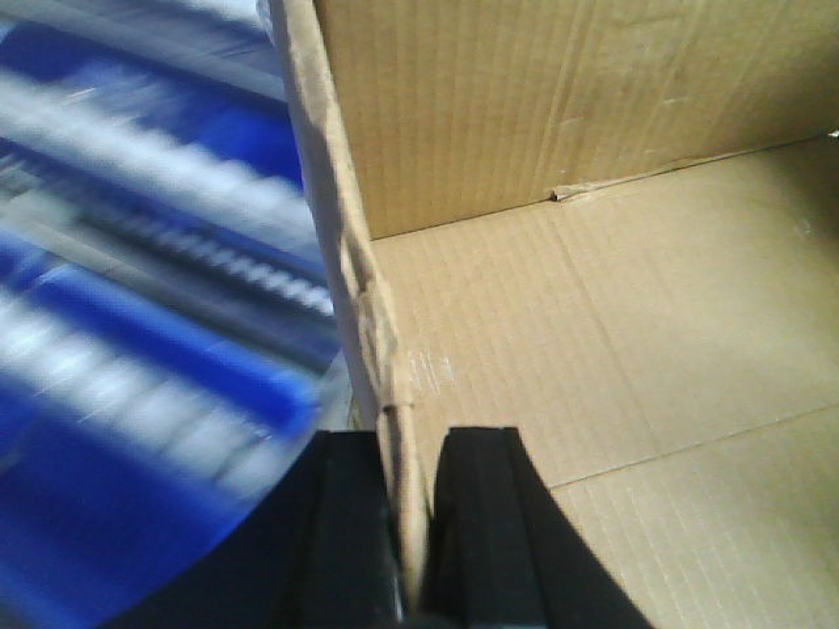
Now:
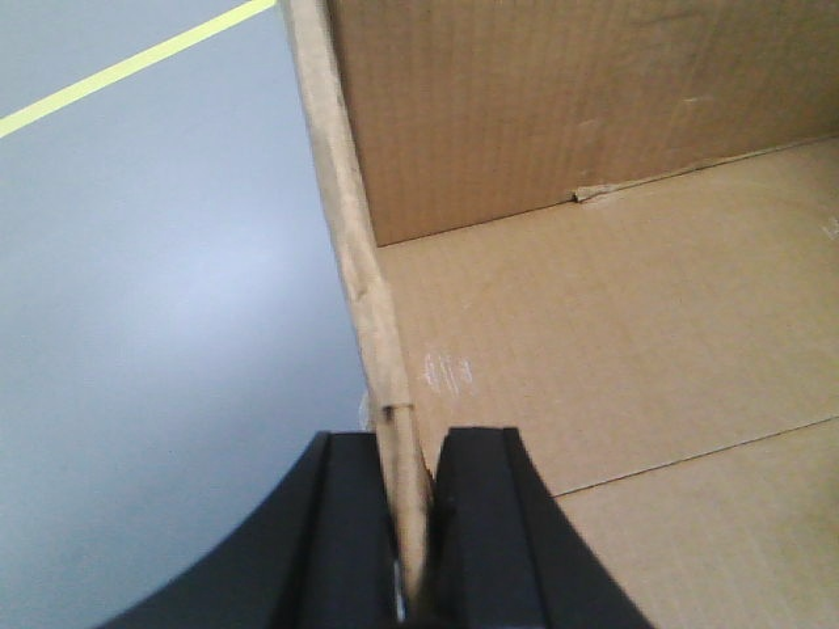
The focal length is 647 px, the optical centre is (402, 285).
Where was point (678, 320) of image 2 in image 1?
[660, 319]
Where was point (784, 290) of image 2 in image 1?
[761, 290]
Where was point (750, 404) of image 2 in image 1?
[729, 400]
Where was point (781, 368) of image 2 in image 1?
[759, 366]
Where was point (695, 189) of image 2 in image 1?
[676, 190]
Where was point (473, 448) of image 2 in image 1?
on the gripper
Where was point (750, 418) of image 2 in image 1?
[729, 414]
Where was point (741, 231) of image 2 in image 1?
[720, 232]
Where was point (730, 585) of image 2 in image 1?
[711, 576]
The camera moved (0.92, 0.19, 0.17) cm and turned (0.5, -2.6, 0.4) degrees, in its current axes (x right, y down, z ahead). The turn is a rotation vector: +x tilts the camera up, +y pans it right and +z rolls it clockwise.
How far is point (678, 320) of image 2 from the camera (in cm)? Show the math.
In image 1: (660, 319)
Lens distortion: small
With the camera's turn undone = (660, 319) rotated by (-0.5, 2.6, -0.4) degrees = (695, 323)
Shift in x = 695 - 678 = 17 px
Pixels from centre = 695 - 402 = 293 px
Depth = (focal length × move right - pixels from centre × move ahead) / shift = (647 × 0.92 - 293 × 0.17) / 17 = (595.24 - 49.81) / 17 = 545.43 / 17 = 32.1 cm
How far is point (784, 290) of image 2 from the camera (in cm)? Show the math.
In image 1: (761, 290)
Lens distortion: small
With the camera's turn undone = (761, 290) rotated by (-0.5, 2.6, -0.4) degrees = (801, 293)
Shift in x = 801 - 784 = 17 px
Pixels from centre = 801 - 402 = 399 px
Depth = (focal length × move right - pixels from centre × move ahead) / shift = (647 × 0.92 - 399 × 0.17) / 17 = (595.24 - 67.83) / 17 = 527.41 / 17 = 31.0 cm
